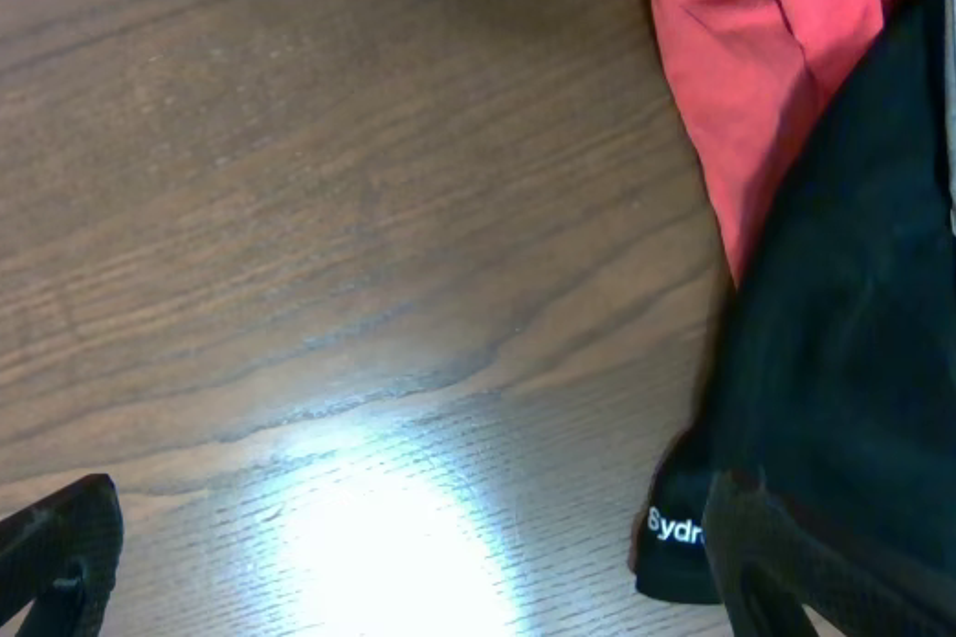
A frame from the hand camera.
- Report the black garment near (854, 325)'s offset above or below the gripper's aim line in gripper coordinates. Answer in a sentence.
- For the arm to point straight at the black garment near (854, 325), its up/down shift in the gripper's own frame is 1.2 in down.
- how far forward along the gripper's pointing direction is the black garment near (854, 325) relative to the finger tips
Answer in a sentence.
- The remaining forward travel before the fingers are even with the black garment near (854, 325) is 5.2 in.
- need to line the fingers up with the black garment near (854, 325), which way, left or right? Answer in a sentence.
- To bring the tool in line with the black garment near (854, 325), nudge it right.
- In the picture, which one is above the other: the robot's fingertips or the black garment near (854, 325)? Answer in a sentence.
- In the picture, the black garment near (854, 325) is above the robot's fingertips.
